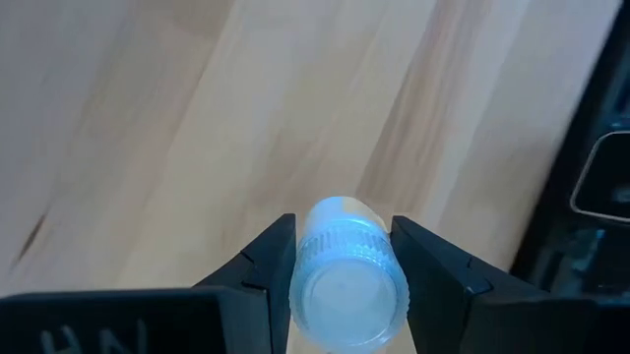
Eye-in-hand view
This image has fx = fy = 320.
I'd like to know the distance between point column 39, row 184 and the ribbed whitish cap at column 346, row 286. (in m) My estimate is 0.160m.
the depth at the ribbed whitish cap at column 346, row 286? (in m) 0.079m from the camera.
Given point column 362, row 258 and point column 218, row 292, return the one closer to the camera. Point column 218, row 292 is nearer.
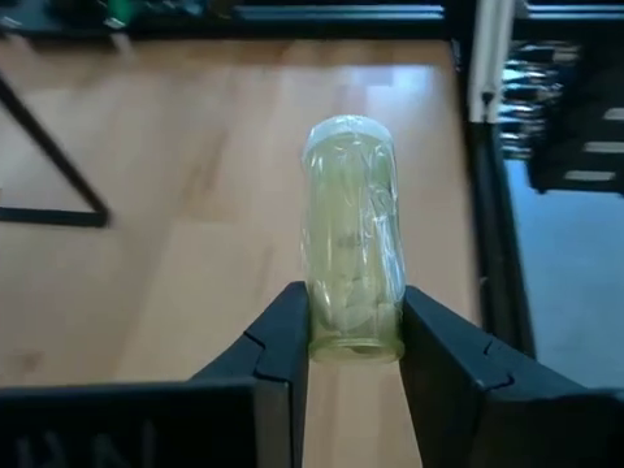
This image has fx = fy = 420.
I'd like to know the distance between the yellow bottle at column 352, row 234 and point column 429, row 99. (in m) My estimate is 0.266m.
the depth at the yellow bottle at column 352, row 234? (in m) 0.104m from the camera.
Given point column 455, row 281 and point column 429, row 99, return the one closer to the camera. Point column 455, row 281 is nearer.
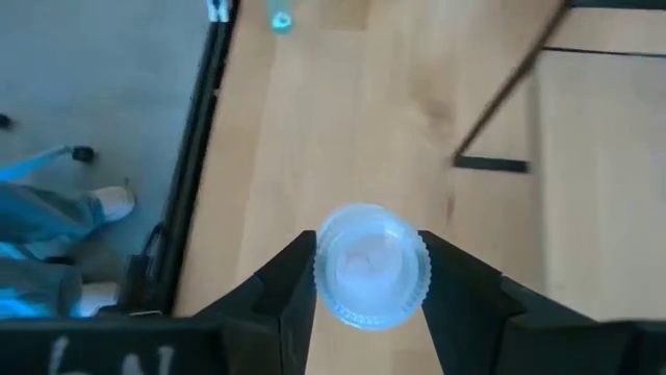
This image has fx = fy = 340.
I'd like to know the distance between the pale-capped medicine bottle at column 370, row 264 and point column 218, row 282. (in m) My estimate is 0.247m.
the depth at the pale-capped medicine bottle at column 370, row 264? (in m) 0.089m from the camera.
Given point column 74, row 214 and point column 537, row 243, return the one closer to the camera. Point column 537, row 243 is nearer.
